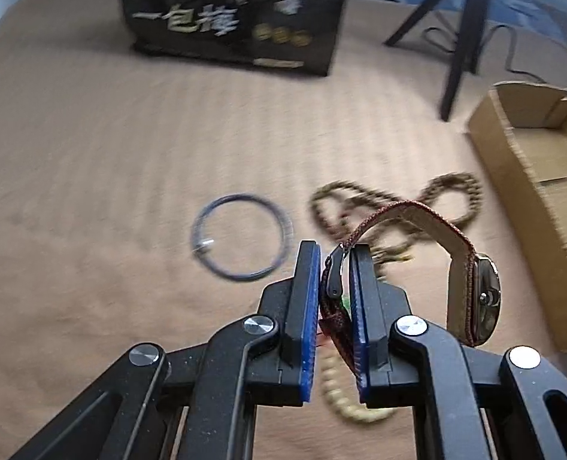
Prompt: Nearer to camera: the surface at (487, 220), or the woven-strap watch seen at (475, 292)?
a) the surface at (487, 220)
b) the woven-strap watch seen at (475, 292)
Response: b

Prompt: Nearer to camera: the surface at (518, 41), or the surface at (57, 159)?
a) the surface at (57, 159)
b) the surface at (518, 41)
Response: a

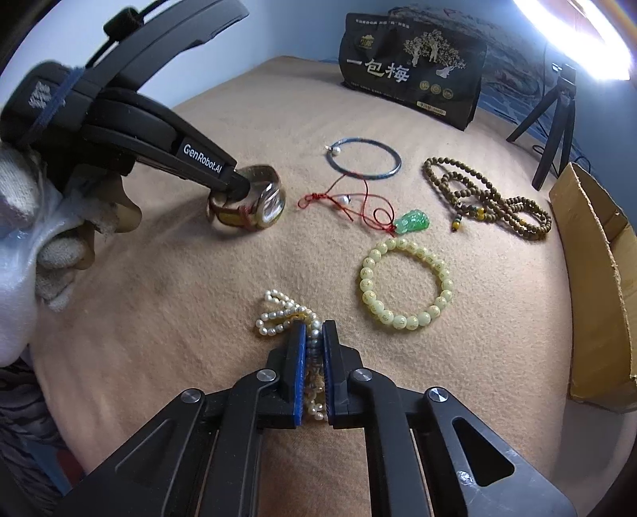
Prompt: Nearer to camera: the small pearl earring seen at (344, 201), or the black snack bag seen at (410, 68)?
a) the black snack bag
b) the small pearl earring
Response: b

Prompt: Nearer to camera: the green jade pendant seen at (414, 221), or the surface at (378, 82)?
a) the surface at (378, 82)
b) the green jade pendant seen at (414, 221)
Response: b

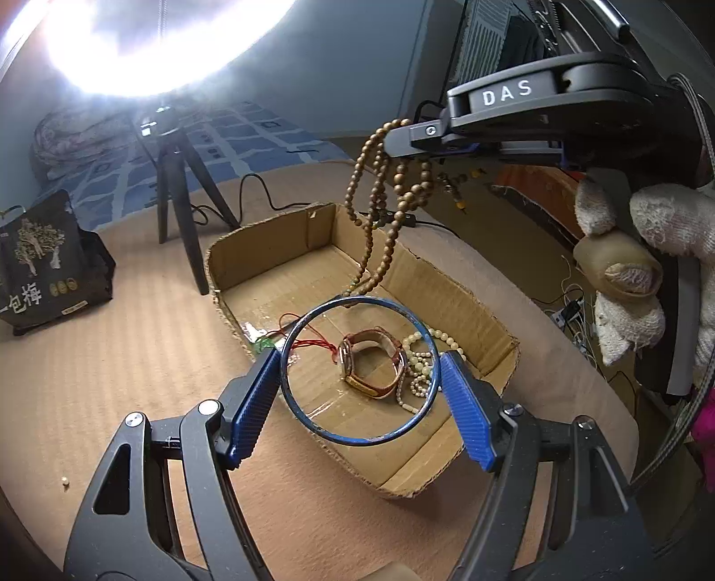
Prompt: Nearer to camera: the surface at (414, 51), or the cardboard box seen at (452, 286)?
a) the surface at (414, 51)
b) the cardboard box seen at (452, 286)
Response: b

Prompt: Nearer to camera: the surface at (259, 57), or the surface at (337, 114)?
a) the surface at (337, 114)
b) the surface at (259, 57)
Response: b

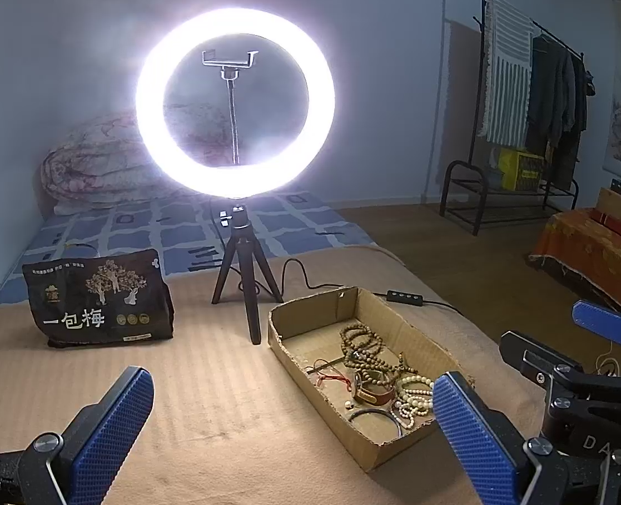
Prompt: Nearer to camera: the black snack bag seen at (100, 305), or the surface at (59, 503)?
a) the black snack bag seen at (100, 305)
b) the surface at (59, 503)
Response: b

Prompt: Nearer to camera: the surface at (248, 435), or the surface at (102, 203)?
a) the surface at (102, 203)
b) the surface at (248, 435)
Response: b

